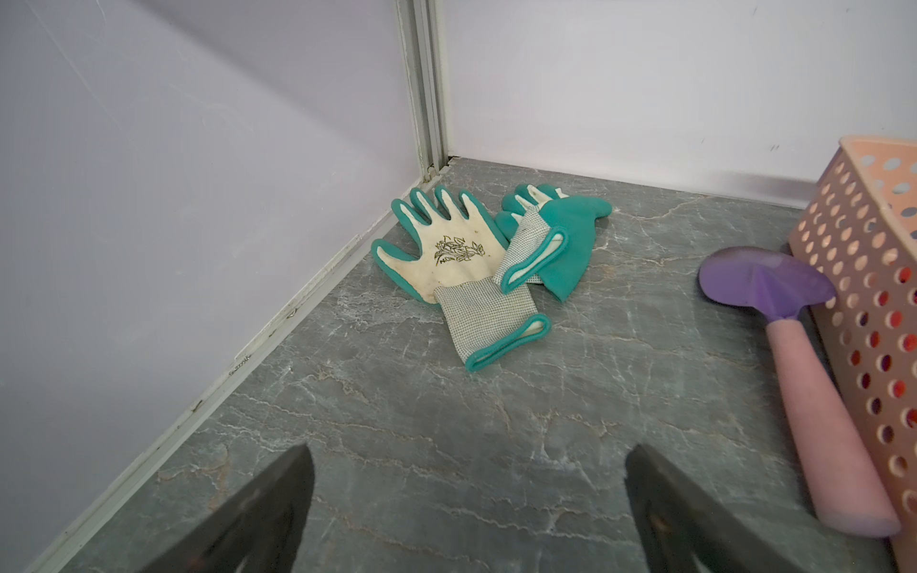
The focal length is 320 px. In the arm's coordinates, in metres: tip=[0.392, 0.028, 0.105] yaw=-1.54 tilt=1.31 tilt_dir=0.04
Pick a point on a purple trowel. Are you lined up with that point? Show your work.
Purple trowel: pixel (752, 277)
Where the gripper would land if lowered straight down: (472, 546)
Error right in the picture ≈ 0.206 m
Error up in the picture ≈ 0.137 m
Picture right, in the arm's axes = (cos(yaw), sin(yaw)) = (cos(-1.54), sin(-1.54)) = (0.031, -1.000)
Picture up, in the arm's axes = (-sin(yaw), cos(yaw)) = (1.000, 0.031)
Move = error right * picture right + error up * picture up = 0.206 * (0.031, -1.000) + 0.137 * (1.000, 0.031) = (0.143, -0.202) m
New position = tip + move = (0.392, 0.028) + (0.143, -0.202) = (0.535, -0.174) m
Length of the move = sqrt(0.143^2 + (-0.202)^2) = 0.247 m
Lined up (within 0.02 m)? 0.247 >= 0.02, so no
